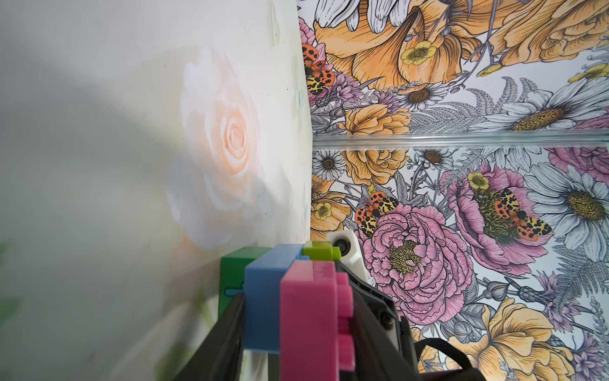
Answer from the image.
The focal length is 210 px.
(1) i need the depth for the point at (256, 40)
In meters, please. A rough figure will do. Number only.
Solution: 0.15
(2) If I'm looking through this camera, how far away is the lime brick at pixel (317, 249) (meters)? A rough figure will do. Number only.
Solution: 0.15
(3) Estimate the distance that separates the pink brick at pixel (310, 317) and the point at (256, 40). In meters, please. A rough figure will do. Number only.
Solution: 0.16
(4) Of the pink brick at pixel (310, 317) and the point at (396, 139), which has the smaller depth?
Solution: pink brick at pixel (310, 317)
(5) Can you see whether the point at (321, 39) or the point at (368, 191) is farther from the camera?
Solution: point at (368, 191)
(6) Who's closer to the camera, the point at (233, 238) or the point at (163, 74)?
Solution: point at (163, 74)
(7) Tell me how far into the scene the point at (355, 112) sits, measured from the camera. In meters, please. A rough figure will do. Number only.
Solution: 0.66
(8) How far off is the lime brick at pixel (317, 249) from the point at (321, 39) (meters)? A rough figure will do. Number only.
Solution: 0.43
